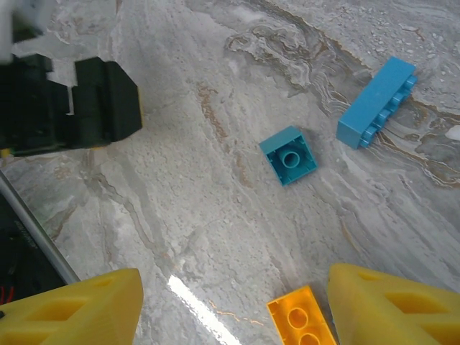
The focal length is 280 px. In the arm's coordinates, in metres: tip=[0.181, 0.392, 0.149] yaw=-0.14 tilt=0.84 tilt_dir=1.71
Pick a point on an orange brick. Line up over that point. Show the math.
Orange brick: pixel (299, 323)
Where the gripper would land: (286, 277)
Error right in the picture ≈ 0.008 m
Error up in the picture ≈ -0.028 m
Picture right, in the arm's axes = (cos(yaw), sin(yaw)) = (cos(-0.14), sin(-0.14)) = (0.990, -0.140)
Picture up, in the arm's axes = (-sin(yaw), cos(yaw)) = (0.140, 0.990)
Move = error right × picture right + error up × picture up = 0.008 × (0.990, -0.140) + (-0.028) × (0.140, 0.990) = (0.004, -0.029) m
New position = tip + move = (0.181, 0.392) + (0.004, -0.029) = (0.185, 0.363) m
Length of the move = √(0.004² + (-0.029)²) = 0.029 m
Already lined up (within 0.02 m)? 0.029 ≥ 0.02, so no
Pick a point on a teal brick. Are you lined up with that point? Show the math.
Teal brick: pixel (290, 154)
Where the gripper would land: (286, 277)
Error right in the picture ≈ 0.013 m
Error up in the picture ≈ 0.091 m
Picture right, in the arm's axes = (cos(yaw), sin(yaw)) = (cos(-0.14), sin(-0.14)) = (0.990, -0.140)
Picture up, in the arm's axes = (-sin(yaw), cos(yaw)) = (0.140, 0.990)
Move = error right × picture right + error up × picture up = 0.013 × (0.990, -0.140) + 0.091 × (0.140, 0.990) = (0.026, 0.088) m
New position = tip + move = (0.181, 0.392) + (0.026, 0.088) = (0.207, 0.480) m
Length of the move = √(0.026² + 0.088²) = 0.092 m
Lined up (within 0.02 m)? 0.092 ≥ 0.02, so no
